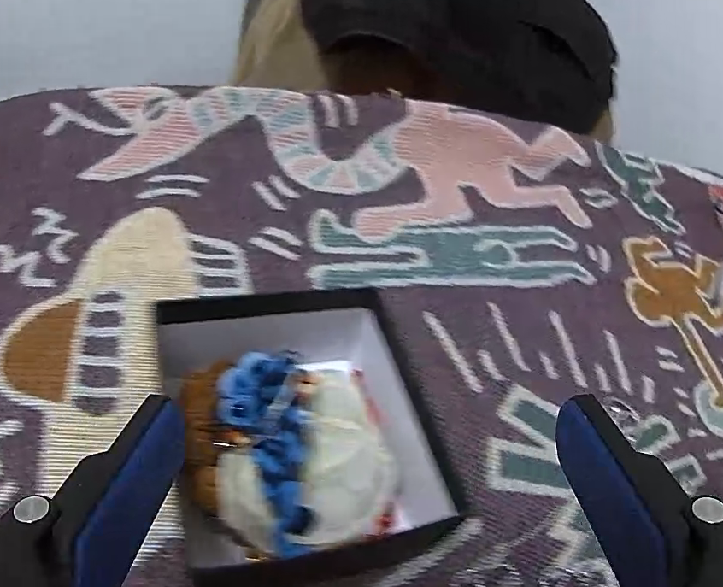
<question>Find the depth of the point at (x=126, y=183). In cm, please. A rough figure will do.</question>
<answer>34 centimeters</answer>
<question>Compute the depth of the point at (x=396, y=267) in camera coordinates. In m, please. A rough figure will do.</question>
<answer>0.34 meters</answer>
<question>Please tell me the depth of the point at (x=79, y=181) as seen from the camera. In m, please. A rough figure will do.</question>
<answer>0.33 meters</answer>
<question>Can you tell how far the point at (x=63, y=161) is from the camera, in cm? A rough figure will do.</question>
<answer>33 centimeters</answer>
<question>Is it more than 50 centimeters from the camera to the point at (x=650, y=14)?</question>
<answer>yes</answer>
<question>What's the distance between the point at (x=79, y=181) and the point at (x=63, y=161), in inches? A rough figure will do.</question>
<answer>1 inch</answer>
